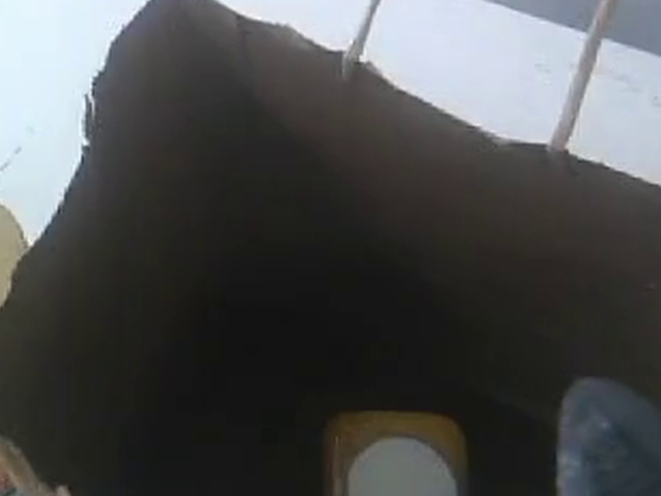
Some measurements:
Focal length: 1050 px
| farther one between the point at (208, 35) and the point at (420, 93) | point at (420, 93) |
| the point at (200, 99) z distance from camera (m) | 0.353 |
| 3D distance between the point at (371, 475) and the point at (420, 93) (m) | 0.371 |
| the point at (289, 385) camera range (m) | 0.498 |
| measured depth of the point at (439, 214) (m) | 0.359 |
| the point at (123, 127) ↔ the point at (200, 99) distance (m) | 0.030 |
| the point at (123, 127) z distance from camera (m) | 0.337 |
